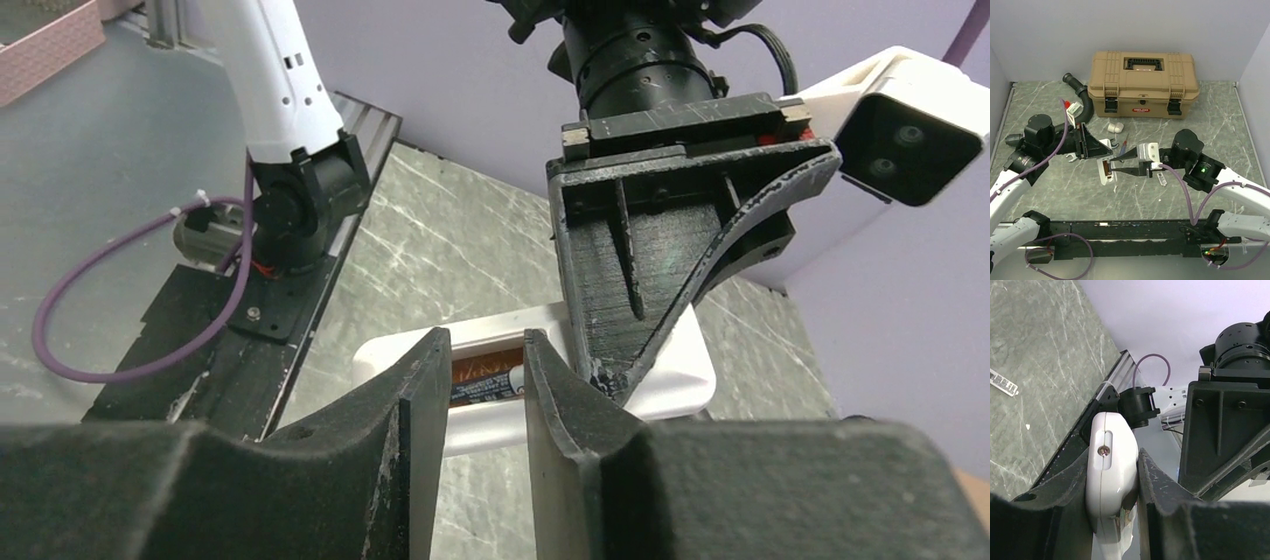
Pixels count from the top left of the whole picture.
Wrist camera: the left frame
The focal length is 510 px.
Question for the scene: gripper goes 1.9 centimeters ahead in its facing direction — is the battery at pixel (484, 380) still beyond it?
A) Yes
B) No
B

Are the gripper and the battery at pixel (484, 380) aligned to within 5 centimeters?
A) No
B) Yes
B

